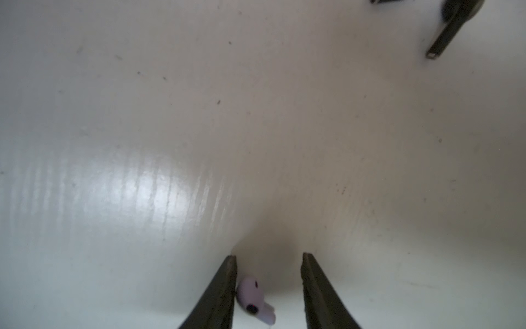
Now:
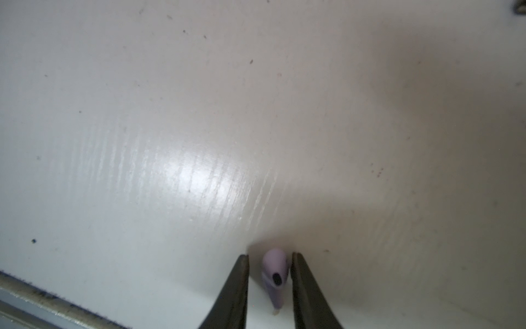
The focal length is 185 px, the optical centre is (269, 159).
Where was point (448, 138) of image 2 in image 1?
[391, 155]
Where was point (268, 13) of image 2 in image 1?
[230, 54]
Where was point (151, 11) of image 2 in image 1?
[93, 51]
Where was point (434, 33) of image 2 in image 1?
[374, 71]
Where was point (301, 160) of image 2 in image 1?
[276, 189]
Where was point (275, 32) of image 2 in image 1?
[240, 72]
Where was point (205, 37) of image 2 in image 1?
[164, 78]
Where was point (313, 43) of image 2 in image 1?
[276, 82]
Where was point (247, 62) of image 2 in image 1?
[214, 102]
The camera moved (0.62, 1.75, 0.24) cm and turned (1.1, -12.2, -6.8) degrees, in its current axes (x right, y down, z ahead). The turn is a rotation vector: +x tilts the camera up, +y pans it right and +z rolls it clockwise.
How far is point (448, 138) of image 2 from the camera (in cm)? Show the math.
In image 1: (391, 155)
Lens distortion: small
Corrected for the turn = (391, 155) rotated by (-1.1, 12.2, 6.8) degrees = (457, 178)
Shift in y = 178 - 138 = 40 px
Pixels from centre = 178 - 159 = 19 px
Depth = (focal length × move down - pixels from centre × move ahead) / shift = (185 × 1.75 - 19 × 0.24) / 40 = (323.75 - 4.56) / 40 = 319.19 / 40 = 8.0 cm
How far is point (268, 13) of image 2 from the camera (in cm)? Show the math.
In image 1: (230, 54)
Lens distortion: small, but non-square pixels can throw off triangulation
Estimated depth ≈ 8.1 cm
